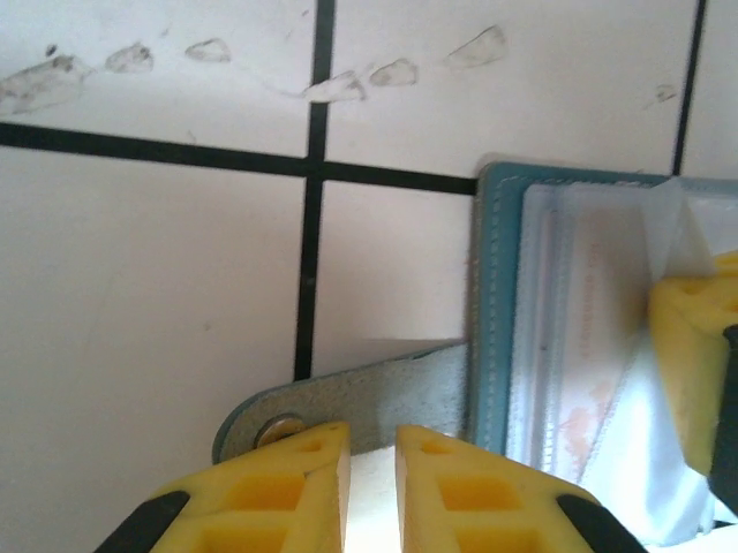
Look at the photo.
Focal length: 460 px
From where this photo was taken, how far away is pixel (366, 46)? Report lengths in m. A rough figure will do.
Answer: Somewhere near 0.09 metres.
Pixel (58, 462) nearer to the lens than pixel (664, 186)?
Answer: Yep.
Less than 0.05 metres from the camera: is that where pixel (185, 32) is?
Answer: Nope.
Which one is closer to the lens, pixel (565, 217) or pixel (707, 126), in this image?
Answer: Pixel (565, 217) sits closer.
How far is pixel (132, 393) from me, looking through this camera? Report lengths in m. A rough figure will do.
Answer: Roughly 0.08 metres.
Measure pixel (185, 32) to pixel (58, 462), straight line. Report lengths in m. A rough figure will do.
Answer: approx 0.08 metres
